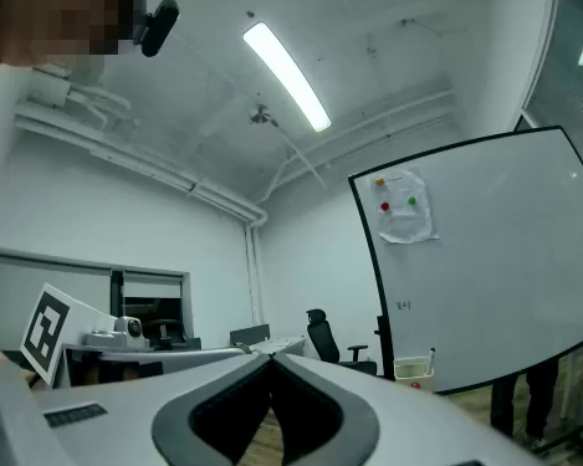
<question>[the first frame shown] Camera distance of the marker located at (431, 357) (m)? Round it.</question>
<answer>0.4 m from the camera.</answer>
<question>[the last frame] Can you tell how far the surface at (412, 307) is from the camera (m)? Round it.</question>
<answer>It's 0.6 m away.</answer>
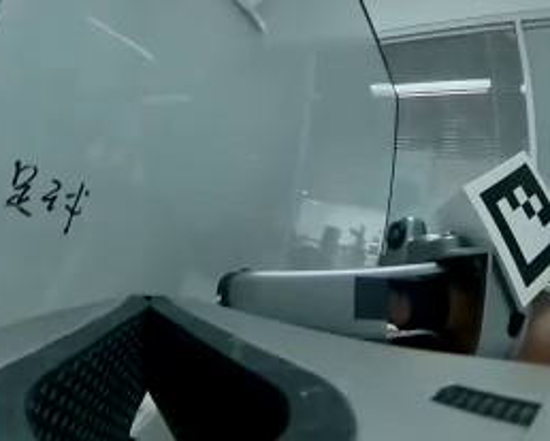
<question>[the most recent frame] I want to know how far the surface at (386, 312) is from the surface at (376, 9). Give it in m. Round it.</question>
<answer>Roughly 2.3 m in a straight line.</answer>
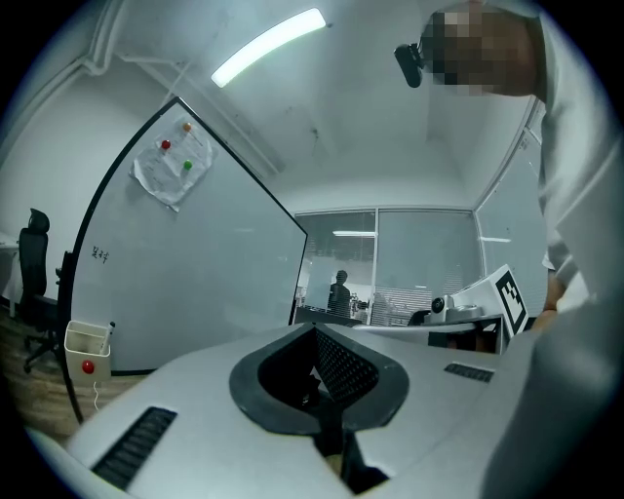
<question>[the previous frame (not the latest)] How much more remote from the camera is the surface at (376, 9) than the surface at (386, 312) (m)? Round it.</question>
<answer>Just about 1.7 m.</answer>
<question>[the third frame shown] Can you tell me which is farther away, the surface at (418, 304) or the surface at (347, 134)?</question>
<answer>I think the surface at (347, 134).</answer>
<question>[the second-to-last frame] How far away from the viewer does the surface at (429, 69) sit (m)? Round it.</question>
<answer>Maybe 1.8 m.</answer>
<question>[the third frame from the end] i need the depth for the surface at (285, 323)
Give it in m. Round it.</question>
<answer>2.7 m or so.</answer>
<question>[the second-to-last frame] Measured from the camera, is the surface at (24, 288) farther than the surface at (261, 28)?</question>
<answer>No</answer>
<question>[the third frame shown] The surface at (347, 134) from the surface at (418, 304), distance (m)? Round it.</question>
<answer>About 2.7 m, straight-line.</answer>
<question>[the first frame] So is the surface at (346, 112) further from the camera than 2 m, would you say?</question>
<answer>Yes</answer>
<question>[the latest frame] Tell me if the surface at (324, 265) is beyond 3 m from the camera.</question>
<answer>No</answer>
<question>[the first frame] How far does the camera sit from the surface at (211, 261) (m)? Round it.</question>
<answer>Close to 2.5 m.</answer>
